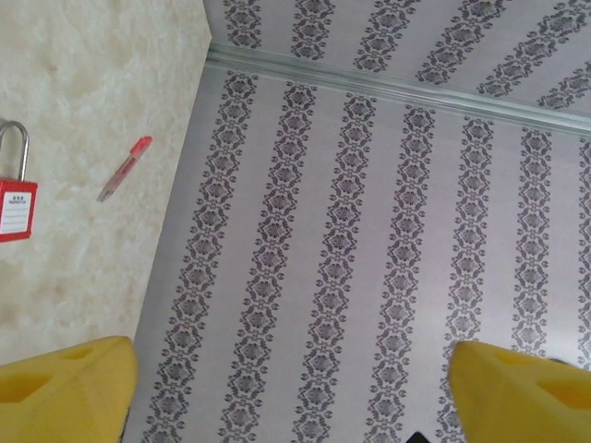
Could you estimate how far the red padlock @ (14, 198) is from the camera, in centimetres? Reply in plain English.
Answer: In this image, the depth of the red padlock @ (14, 198) is roughly 26.0 centimetres.
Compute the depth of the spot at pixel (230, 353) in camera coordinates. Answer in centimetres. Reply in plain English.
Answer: The distance between the lens and the spot at pixel (230, 353) is 68.7 centimetres.
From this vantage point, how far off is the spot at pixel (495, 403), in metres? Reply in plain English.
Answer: The estimated depth of the spot at pixel (495, 403) from the camera is 0.076 metres.
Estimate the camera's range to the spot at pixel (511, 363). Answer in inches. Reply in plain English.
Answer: Along the camera's viewing axis, the spot at pixel (511, 363) is 3.1 inches out.
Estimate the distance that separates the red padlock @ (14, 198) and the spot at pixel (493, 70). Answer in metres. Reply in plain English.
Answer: A straight line from the red padlock @ (14, 198) to the spot at pixel (493, 70) would be 0.805 metres long.
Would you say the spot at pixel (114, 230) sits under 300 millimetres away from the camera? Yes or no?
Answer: no
